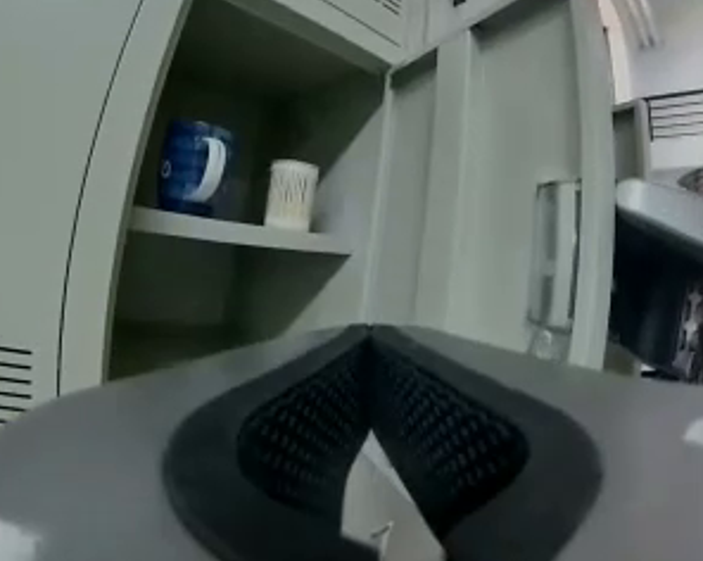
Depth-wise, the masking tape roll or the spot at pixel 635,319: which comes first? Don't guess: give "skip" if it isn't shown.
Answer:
skip
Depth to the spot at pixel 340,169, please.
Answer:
45.1 cm.
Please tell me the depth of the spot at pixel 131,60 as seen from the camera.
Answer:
20.6 cm.
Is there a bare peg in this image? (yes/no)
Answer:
No.
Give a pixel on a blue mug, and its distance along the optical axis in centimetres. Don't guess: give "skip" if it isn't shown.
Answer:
186,162, 31.8 cm
